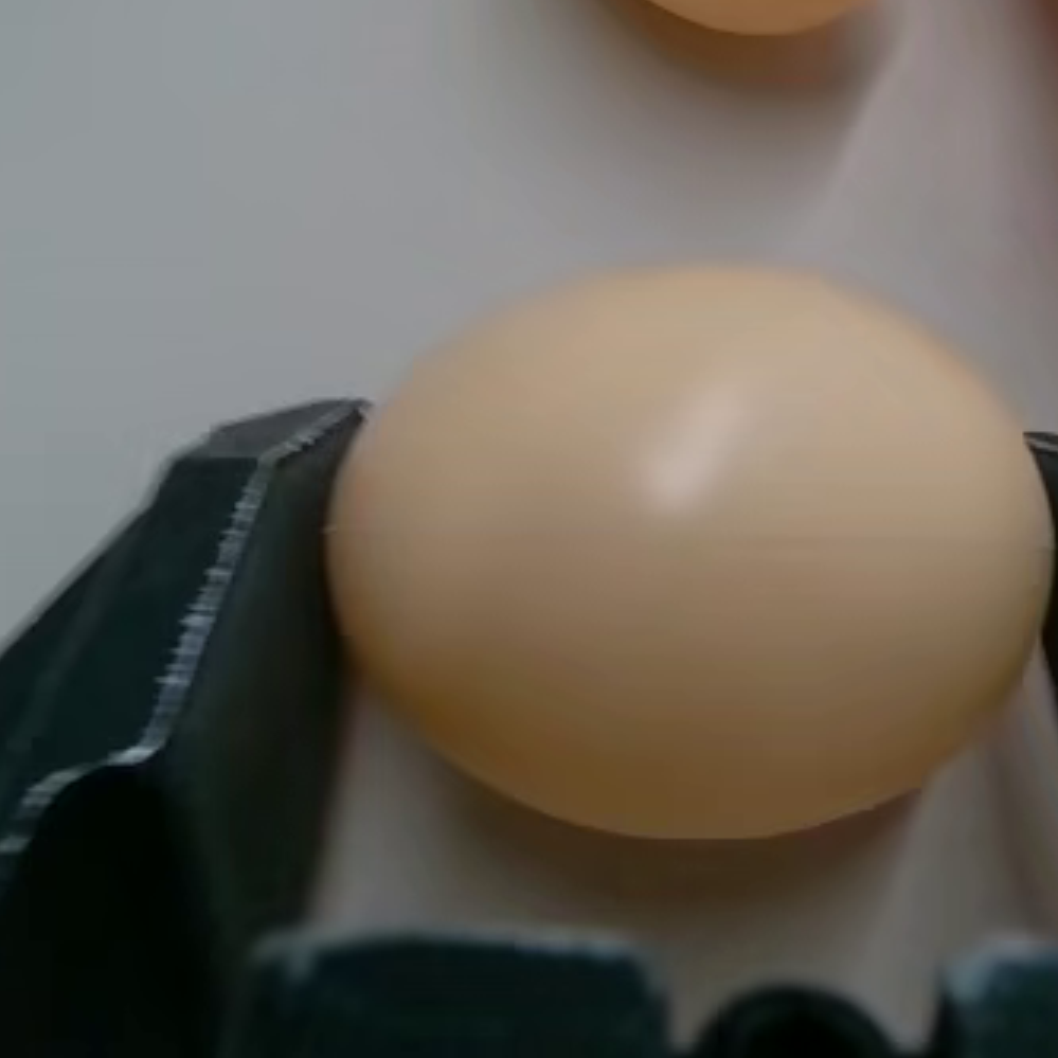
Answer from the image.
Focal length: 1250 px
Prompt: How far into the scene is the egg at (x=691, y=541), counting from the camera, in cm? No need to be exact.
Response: 7 cm

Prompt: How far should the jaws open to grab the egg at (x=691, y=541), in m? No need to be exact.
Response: 0.05 m

